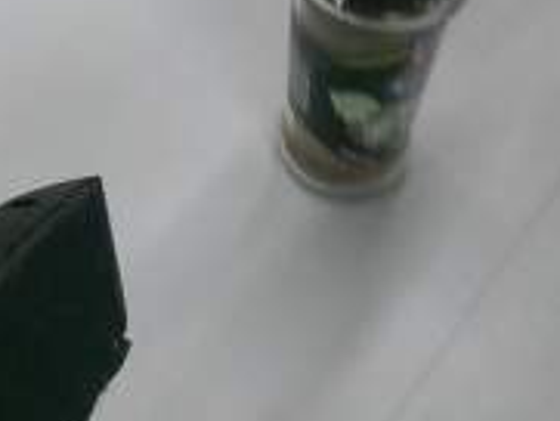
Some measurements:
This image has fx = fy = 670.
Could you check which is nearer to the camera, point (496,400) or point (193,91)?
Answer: point (496,400)
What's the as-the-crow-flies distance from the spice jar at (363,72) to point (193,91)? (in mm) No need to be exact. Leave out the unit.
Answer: 83
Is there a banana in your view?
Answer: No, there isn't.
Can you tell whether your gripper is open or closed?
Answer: Not for certain, since only one dark finger-like part shows at the left edge of the view.
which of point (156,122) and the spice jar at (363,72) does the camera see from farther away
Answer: point (156,122)
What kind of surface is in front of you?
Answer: It is a plain, pale white or light grey surface.
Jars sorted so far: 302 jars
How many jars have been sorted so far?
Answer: So far, 302 jars have been sorted.
